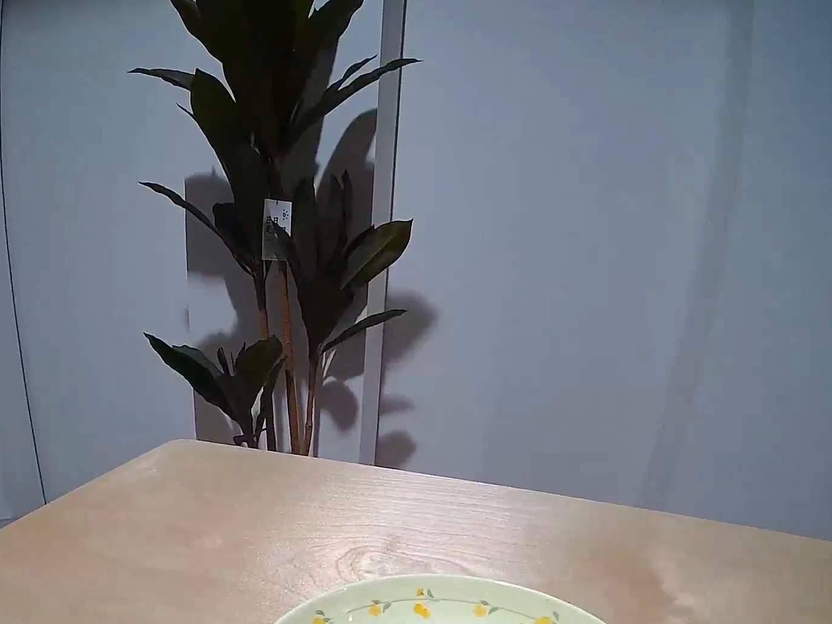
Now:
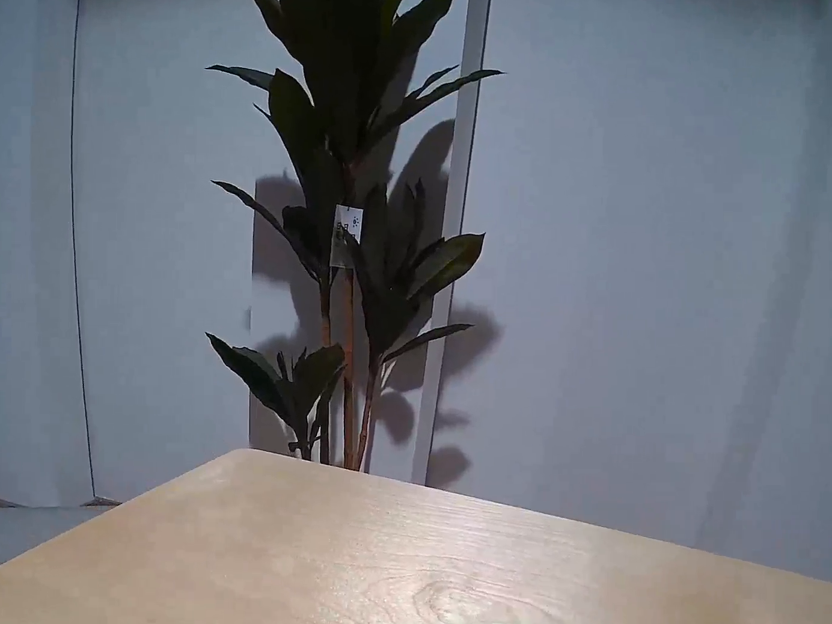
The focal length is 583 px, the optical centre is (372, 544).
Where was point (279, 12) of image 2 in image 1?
[196, 13]
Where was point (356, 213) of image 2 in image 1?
[285, 207]
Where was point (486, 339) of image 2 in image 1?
[422, 323]
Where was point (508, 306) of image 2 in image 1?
[441, 291]
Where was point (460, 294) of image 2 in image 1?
[395, 280]
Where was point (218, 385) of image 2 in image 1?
[161, 385]
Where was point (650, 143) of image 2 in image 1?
[569, 122]
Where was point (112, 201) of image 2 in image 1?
[44, 209]
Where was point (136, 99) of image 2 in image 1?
[62, 106]
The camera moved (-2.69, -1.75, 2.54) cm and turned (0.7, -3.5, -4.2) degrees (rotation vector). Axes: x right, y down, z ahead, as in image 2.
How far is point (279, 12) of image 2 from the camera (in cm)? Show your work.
In image 1: (196, 13)
Lens distortion: too large to triangulate
Depth by eye ≈ 95.3 cm
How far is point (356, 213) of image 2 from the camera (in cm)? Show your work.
In image 1: (285, 207)
Lens distortion: too large to triangulate
Depth by eye ≈ 121.3 cm
